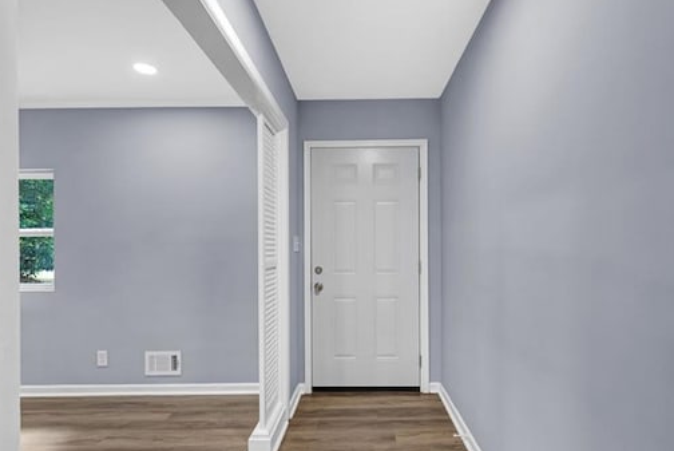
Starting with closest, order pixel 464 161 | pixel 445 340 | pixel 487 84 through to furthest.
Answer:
pixel 487 84, pixel 464 161, pixel 445 340

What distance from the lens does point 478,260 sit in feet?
9.26

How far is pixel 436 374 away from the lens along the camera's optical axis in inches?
163

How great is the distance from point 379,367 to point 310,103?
229 cm

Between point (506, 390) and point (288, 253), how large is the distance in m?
1.80

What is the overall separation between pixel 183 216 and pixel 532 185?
10.4 ft

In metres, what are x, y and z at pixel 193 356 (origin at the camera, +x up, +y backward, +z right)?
(-1.11, -4.28, -1.21)

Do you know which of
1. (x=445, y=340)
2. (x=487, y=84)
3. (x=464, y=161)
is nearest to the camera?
(x=487, y=84)

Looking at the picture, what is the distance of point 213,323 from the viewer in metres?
4.29

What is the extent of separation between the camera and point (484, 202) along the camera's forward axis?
8.75 feet

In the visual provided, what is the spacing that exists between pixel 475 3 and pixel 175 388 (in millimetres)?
3649

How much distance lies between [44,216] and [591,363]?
178 inches

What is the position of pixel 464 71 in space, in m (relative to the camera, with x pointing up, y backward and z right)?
(0.97, -3.20, 0.81)

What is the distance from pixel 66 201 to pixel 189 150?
1103mm

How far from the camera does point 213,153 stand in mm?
4345

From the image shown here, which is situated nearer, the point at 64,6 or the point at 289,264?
the point at 64,6

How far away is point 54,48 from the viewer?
3270mm

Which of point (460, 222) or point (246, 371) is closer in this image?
point (460, 222)

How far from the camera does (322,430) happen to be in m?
3.31

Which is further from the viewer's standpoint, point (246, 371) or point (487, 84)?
point (246, 371)

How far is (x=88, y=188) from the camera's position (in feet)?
14.3

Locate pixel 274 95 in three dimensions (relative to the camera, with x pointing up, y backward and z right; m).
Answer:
(0.79, -3.16, -0.38)

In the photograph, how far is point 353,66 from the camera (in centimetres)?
347
